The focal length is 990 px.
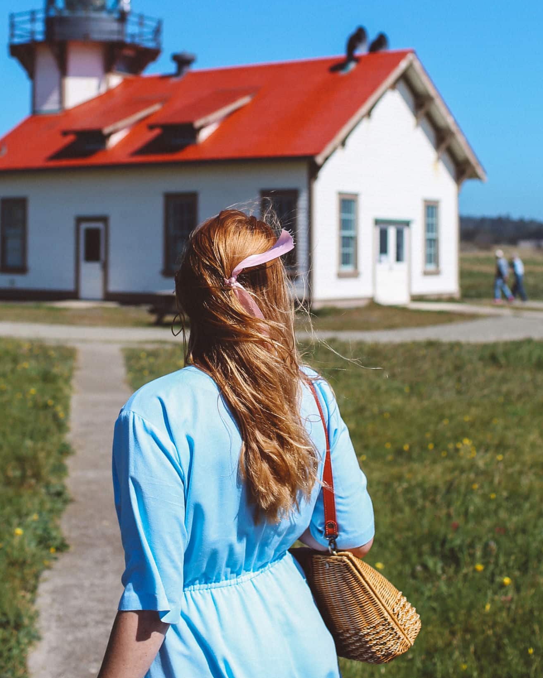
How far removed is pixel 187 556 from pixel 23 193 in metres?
29.2

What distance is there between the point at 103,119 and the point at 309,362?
27902mm

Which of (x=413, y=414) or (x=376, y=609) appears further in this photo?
(x=413, y=414)

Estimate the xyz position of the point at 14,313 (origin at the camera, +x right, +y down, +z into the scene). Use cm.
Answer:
(-646, -65, 2474)

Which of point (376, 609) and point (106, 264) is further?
point (106, 264)

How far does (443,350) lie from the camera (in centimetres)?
1585

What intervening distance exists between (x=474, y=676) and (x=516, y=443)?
14.3 ft

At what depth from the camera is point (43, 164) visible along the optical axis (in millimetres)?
28857

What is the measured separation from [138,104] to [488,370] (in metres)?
19.3

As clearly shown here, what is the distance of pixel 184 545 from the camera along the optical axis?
6.64 feet

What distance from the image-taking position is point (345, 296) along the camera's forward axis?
26.4 m

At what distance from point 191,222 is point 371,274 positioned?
16.8 ft

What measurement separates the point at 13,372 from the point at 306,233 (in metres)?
13.8

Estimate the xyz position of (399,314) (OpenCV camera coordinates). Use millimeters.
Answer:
(3167, -606, 24465)

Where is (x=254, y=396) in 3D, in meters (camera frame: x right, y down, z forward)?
(-0.04, 0.12, 2.11)

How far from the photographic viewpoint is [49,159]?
29146 mm

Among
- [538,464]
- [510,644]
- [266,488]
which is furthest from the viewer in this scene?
[538,464]

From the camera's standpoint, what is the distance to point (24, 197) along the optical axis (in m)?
29.9

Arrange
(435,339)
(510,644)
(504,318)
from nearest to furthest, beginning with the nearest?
(510,644)
(435,339)
(504,318)

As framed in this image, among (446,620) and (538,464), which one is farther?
(538,464)

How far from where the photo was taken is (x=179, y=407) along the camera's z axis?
200 cm

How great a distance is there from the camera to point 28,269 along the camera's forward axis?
1187 inches

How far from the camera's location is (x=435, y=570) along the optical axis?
546 centimetres
